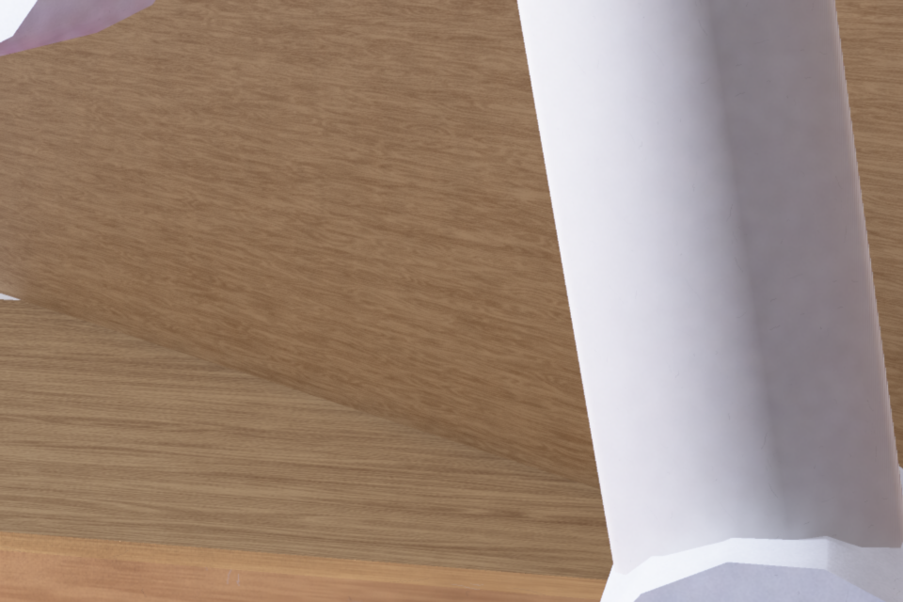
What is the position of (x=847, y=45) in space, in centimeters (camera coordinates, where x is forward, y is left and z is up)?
(302.2, -64.3, 41.4)

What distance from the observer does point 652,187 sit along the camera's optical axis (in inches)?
17.79

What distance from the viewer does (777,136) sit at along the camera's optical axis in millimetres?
449

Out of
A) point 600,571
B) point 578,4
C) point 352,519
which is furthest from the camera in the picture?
point 352,519

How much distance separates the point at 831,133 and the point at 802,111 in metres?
0.013

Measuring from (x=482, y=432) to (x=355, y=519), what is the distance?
1.547 ft

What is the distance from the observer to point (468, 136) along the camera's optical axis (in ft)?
12.240

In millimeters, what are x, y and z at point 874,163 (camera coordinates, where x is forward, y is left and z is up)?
(3022, -686, 224)

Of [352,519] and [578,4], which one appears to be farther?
[352,519]

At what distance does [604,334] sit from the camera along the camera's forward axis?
0.475 metres

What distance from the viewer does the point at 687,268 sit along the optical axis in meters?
0.454

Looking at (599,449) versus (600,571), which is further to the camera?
(600,571)

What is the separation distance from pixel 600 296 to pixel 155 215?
4.235 metres

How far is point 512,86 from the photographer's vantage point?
142.32 inches

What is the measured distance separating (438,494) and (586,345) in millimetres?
3141

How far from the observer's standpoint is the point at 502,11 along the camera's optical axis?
3.600 m

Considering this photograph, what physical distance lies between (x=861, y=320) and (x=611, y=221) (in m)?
0.069

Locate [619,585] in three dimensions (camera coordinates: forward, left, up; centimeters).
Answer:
(49.2, -4.4, -7.5)

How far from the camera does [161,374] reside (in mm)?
4450

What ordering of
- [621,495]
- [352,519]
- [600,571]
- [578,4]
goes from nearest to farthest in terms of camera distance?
[578,4]
[621,495]
[600,571]
[352,519]

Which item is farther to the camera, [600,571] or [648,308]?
[600,571]

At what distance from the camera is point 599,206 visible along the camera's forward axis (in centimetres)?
46.2

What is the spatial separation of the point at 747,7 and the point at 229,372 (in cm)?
407.0
